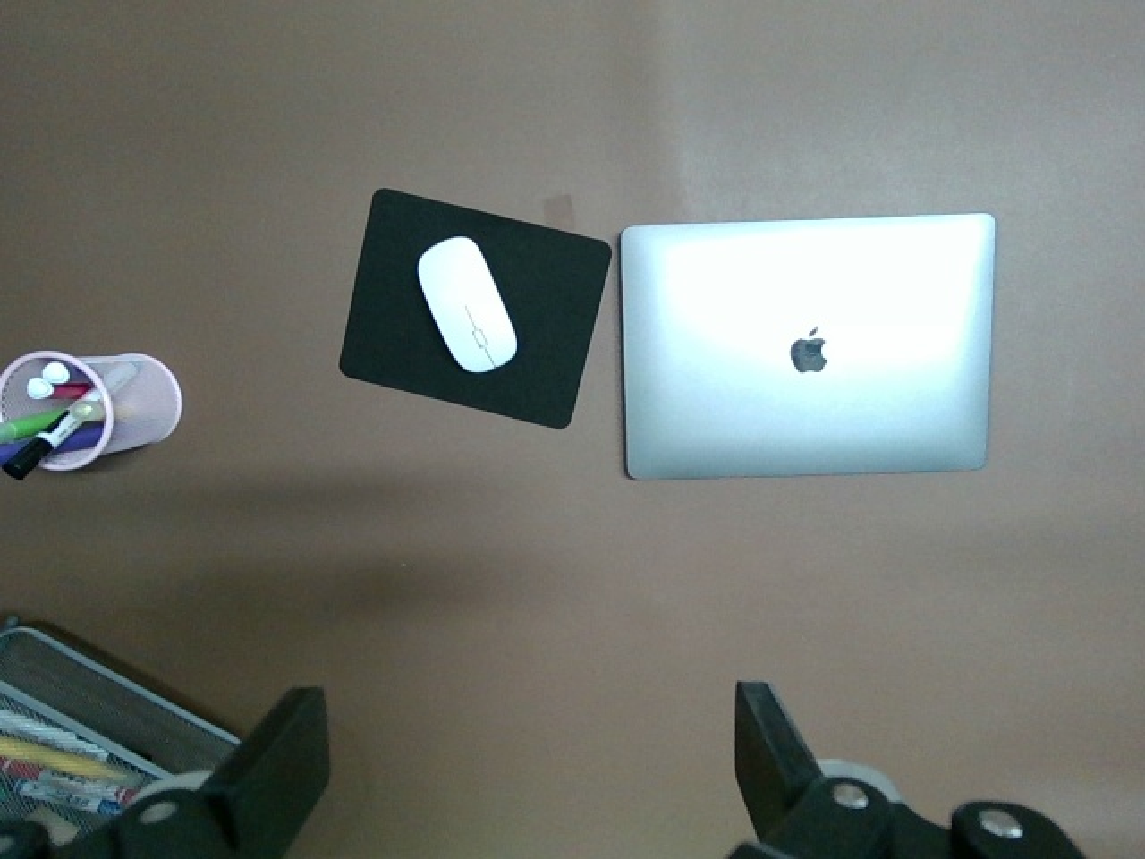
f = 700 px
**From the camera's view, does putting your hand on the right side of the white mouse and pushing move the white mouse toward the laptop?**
no

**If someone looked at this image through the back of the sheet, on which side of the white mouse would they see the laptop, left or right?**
left

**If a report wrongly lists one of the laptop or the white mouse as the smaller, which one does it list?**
the laptop

